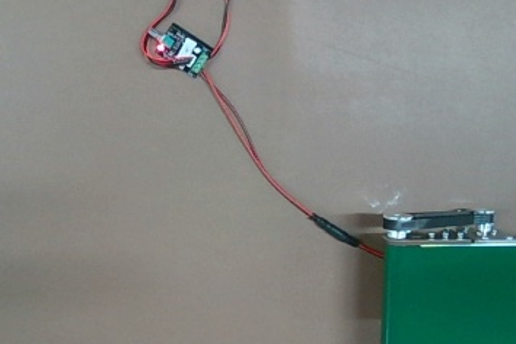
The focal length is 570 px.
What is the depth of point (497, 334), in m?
0.55
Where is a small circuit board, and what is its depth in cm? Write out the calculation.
Position in the image: (177, 44)
Edges: (162, 35), (204, 63)
Apparent size = √((204 - 162)² + (63 - 35)²) = 50 px
Real size ≈ 5.1 cm
Depth = focal length × real size / apparent size = 570 × 5.1 / 50 = 58.1 cm
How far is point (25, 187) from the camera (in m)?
0.59
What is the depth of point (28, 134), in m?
0.58
